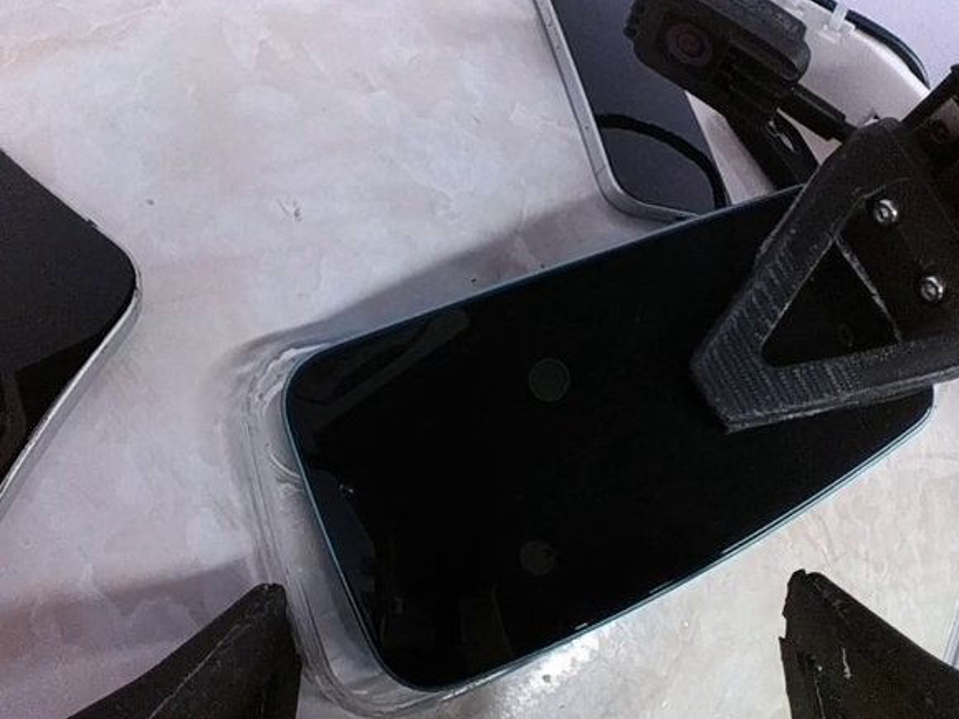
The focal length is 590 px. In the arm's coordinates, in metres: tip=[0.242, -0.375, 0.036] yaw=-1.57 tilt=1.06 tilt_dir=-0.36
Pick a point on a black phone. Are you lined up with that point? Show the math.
Black phone: at (68, 280)
Where the gripper would land if it went straight down: (515, 619)
Gap right in the picture ≈ -0.094 m
Gap up in the picture ≈ 0.051 m
Picture right, in the arm's axes = (cos(yaw), sin(yaw)) = (cos(-1.57), sin(-1.57)) = (0.001, -1.000)
Picture up, in the arm's axes = (-sin(yaw), cos(yaw)) = (1.000, 0.001)
Move = gap right × picture right + gap up × picture up = -0.094 × (0.001, -1.000) + 0.051 × (1.000, 0.001) = (0.051, 0.094) m
Goal = tip + move = (0.242, -0.375) + (0.051, 0.094) = (0.293, -0.281) m
Length of the move = √(0.051² + 0.094²) = 0.107 m
Lined up (within 0.02 m)? 0.107 ≥ 0.02, so no
